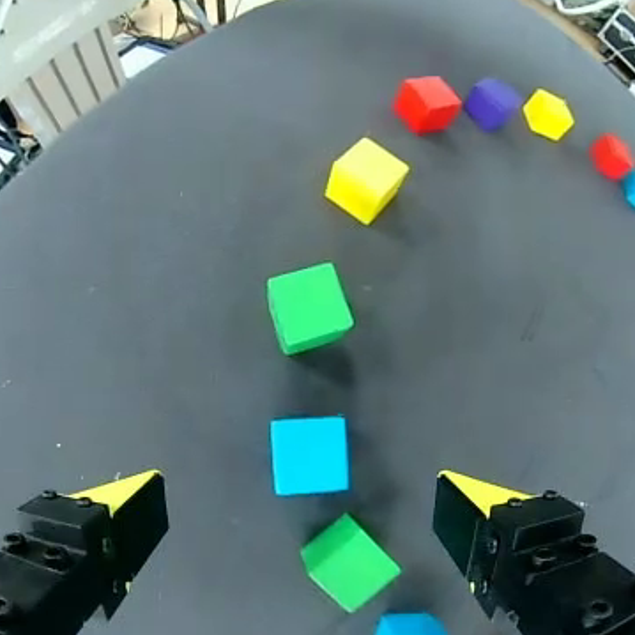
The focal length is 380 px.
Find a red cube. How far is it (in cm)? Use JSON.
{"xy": [427, 103], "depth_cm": 19.2}
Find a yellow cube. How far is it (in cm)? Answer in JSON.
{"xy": [367, 174], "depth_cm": 17.3}
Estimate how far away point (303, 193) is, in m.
0.199
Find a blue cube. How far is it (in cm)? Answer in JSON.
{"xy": [308, 446], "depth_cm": 14.5}
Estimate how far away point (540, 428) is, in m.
0.191
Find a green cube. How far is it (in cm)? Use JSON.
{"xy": [347, 563], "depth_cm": 13.7}
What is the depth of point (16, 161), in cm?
58.5
